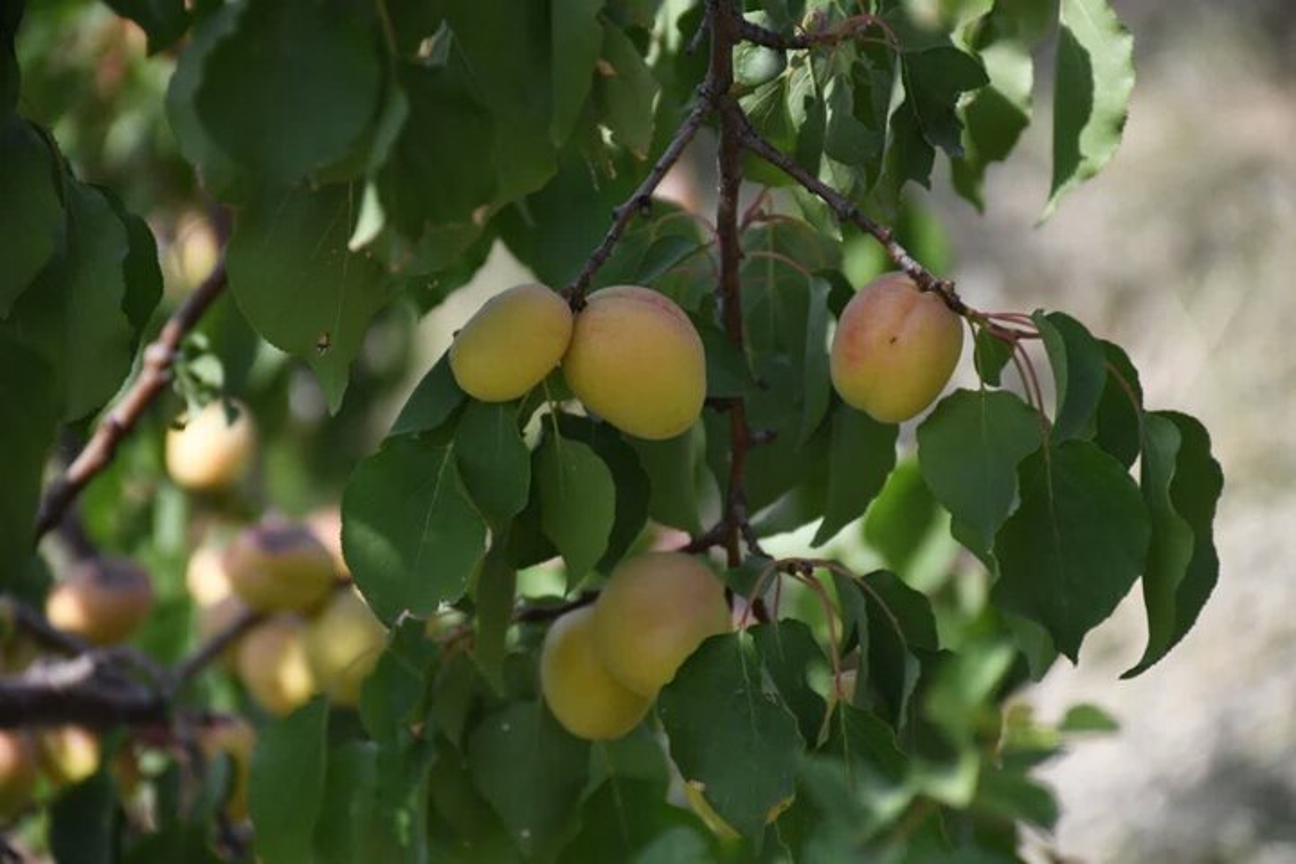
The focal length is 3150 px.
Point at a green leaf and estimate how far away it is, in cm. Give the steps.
Location: (1178, 528)
Edge pixels: (1163, 656), (1183, 414)
Apparent size = √((1183 − 1163)² + (656 − 414)²) = 243 px
Actual size ≈ 6.7 cm
Depth = focal length × actual size ÷ apparent size = 3150 × 6.7 ÷ 243 = 86.9 cm
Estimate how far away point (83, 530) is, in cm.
158.7
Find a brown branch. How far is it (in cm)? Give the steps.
Location: (128, 404)
Edge pixels: (35, 537), (222, 260)
Apparent size = √((222 − 35)² + (537 − 260)²) = 334 px
Actual size ≈ 13.0 cm
Depth = focal length × actual size ÷ apparent size = 3150 × 13.0 ÷ 334 = 122.6 cm
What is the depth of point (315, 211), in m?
0.83
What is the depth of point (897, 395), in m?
0.89
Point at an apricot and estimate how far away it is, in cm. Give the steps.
Location: (638, 362)
Edge pixels: (594, 292), (681, 432)
Apparent size = √((681 − 594)² + (432 − 292)²) = 165 px
Actual size ≈ 4.5 cm
Depth = focal length × actual size ÷ apparent size = 3150 × 4.5 ÷ 165 = 85.9 cm
